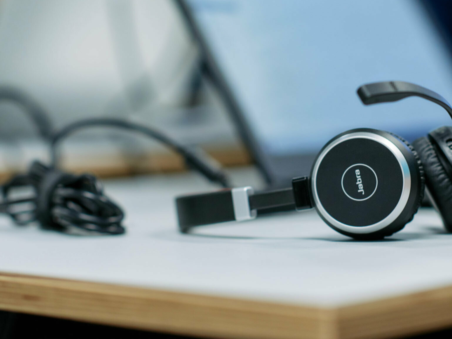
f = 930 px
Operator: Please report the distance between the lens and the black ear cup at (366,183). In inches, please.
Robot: It's about 19.8 in away.
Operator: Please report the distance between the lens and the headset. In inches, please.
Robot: It's about 19.7 in away.
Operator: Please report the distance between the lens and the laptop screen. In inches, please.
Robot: It's about 32.9 in away.
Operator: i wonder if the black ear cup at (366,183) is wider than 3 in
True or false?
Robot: False
